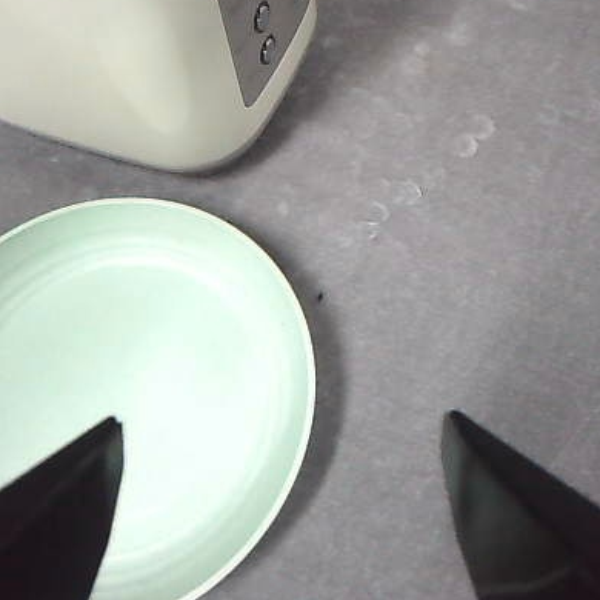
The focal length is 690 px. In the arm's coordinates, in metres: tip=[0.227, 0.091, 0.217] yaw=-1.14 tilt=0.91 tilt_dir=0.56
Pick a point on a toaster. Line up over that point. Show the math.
Toaster: at (137, 33)
Going straight down, the gripper lands at: (356, 577)
Error right in the picture ~ -0.071 m
Error up in the picture ~ 0.187 m
Picture right, in the arm's axes = (cos(yaw), sin(yaw)) = (cos(-1.14), sin(-1.14)) = (0.418, -0.909)
Picture up, in the arm's axes = (-sin(yaw), cos(yaw)) = (0.909, 0.418)
Move = error right * picture right + error up * picture up = -0.071 * (0.418, -0.909) + 0.187 * (0.909, 0.418) = (0.140, 0.143) m
Target = tip + move = (0.227, 0.091) + (0.140, 0.143) = (0.367, 0.234) m
Length of the move = sqrt(0.140**2 + 0.143**2) = 0.200 m
Lined up to begin with (within 0.02 m)? 0.200 >= 0.02, so no
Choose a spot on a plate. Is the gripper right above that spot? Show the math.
Plate: at (140, 311)
Going straight down, the gripper lands at: (356, 577)
Error right in the picture ~ -0.103 m
Error up in the picture ~ 0.125 m
Picture right, in the arm's axes = (cos(yaw), sin(yaw)) = (cos(-1.14), sin(-1.14)) = (0.418, -0.909)
Picture up, in the arm's axes = (-sin(yaw), cos(yaw)) = (0.909, 0.418)
Move = error right * picture right + error up * picture up = -0.103 * (0.418, -0.909) + 0.125 * (0.909, 0.418) = (0.071, 0.146) m
Target = tip + move = (0.227, 0.091) + (0.071, 0.146) = (0.298, 0.237) m
Length of the move = sqrt(0.071**2 + 0.146**2) = 0.162 m
Lined up (within 0.02 m)? 0.162 >= 0.02, so no
